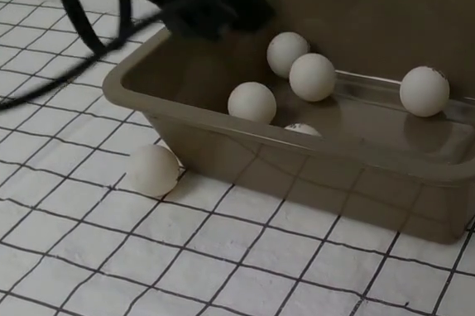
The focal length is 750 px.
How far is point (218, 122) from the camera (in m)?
0.508
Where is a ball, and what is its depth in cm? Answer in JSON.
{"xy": [423, 88], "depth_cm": 60.6}
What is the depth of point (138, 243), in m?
0.568
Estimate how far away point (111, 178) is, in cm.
63.5
